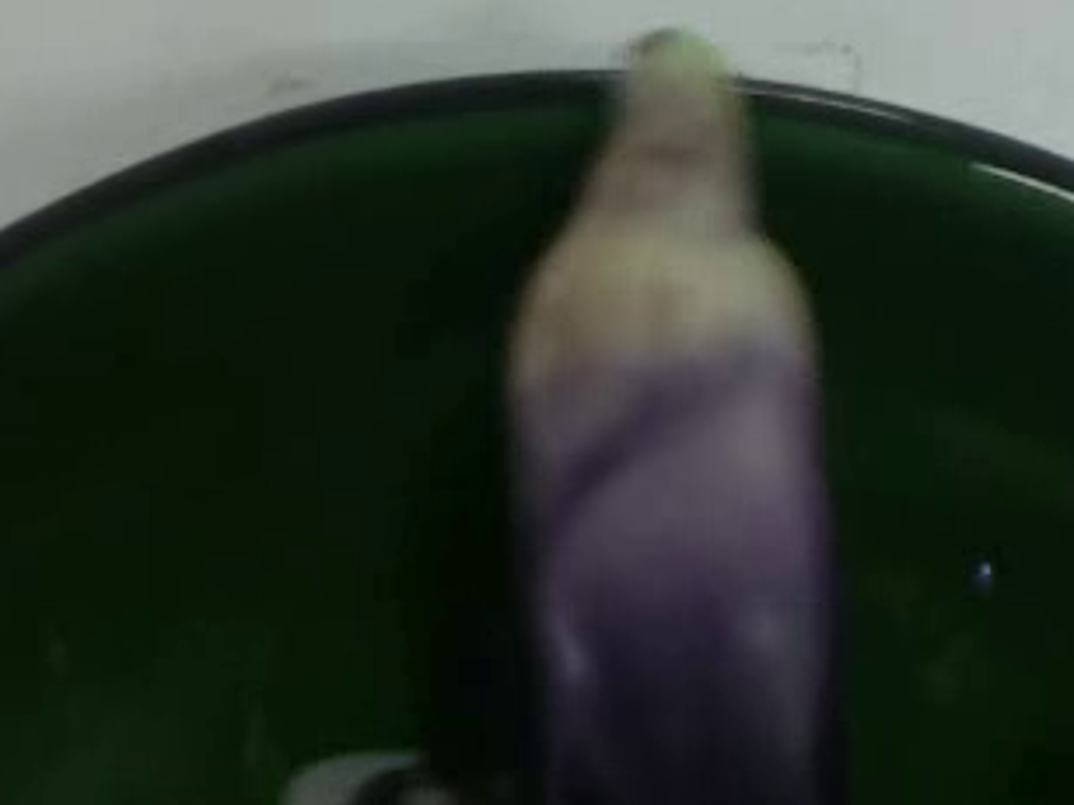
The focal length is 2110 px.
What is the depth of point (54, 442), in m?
0.209
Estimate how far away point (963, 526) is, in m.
0.211
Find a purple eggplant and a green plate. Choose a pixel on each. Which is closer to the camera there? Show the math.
Purple eggplant: pixel (662, 355), depth: about 18.2 cm
Green plate: pixel (117, 530), depth: about 21.2 cm
Depths: 18.2 < 21.2
Closer to the camera: purple eggplant
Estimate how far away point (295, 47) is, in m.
0.237
